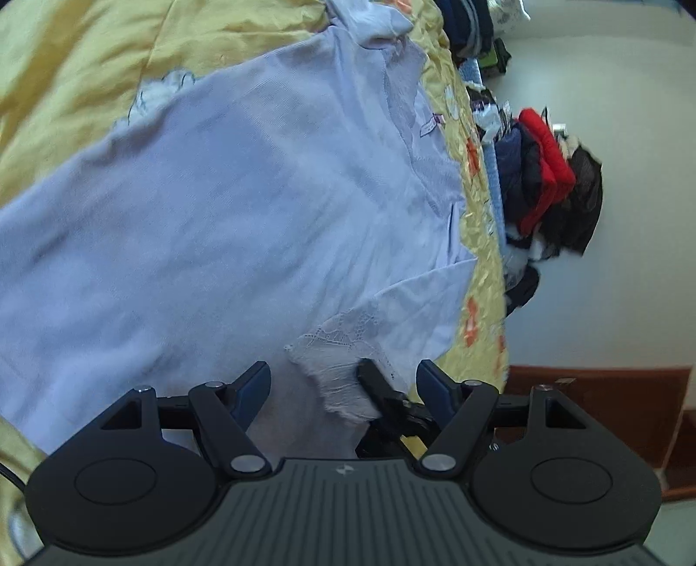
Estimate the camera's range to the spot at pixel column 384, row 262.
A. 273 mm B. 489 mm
A.
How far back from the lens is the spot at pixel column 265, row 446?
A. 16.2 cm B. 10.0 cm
A.
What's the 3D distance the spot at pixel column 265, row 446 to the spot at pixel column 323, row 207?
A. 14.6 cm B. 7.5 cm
A.
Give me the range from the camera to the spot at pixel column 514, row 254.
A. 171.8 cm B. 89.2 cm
A.
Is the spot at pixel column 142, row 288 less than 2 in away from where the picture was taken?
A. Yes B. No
B.
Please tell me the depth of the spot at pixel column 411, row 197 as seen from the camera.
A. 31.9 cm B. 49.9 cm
A.
